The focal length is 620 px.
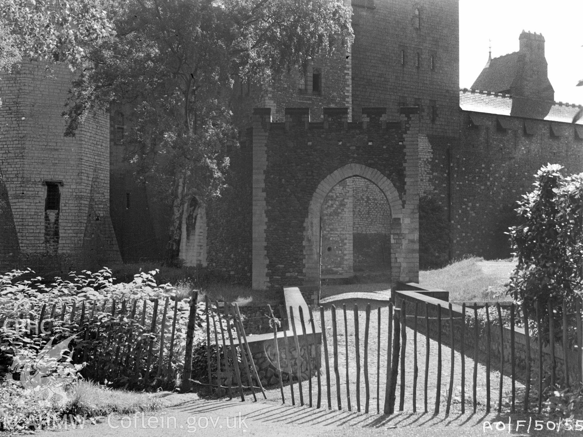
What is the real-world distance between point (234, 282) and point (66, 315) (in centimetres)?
1074

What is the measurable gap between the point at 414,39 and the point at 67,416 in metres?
27.4

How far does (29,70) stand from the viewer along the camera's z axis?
72.4 feet

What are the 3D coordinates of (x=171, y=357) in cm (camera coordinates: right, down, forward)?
(-137, 158, 710)

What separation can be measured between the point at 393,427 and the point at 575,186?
3.30m

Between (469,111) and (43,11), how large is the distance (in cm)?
2399

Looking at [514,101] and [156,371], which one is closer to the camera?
[156,371]

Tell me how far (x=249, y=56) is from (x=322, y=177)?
4981 millimetres

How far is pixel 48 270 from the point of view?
862 inches

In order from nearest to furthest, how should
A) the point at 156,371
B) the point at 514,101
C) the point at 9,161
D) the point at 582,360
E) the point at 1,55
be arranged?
the point at 582,360 < the point at 156,371 < the point at 1,55 < the point at 9,161 < the point at 514,101

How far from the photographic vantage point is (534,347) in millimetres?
7587

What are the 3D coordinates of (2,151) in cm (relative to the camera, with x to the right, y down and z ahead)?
(-1034, -239, 2234)

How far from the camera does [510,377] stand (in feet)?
27.0

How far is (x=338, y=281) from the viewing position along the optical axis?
2378cm

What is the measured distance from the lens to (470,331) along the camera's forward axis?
32.7 feet

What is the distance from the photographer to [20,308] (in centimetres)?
716

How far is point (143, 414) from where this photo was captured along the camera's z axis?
5970mm

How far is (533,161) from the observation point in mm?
31474

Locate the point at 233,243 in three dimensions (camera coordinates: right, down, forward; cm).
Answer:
(-175, 74, 1878)

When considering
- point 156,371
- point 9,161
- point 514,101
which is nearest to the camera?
point 156,371

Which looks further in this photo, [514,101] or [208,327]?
[514,101]

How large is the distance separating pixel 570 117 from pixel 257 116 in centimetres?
2381
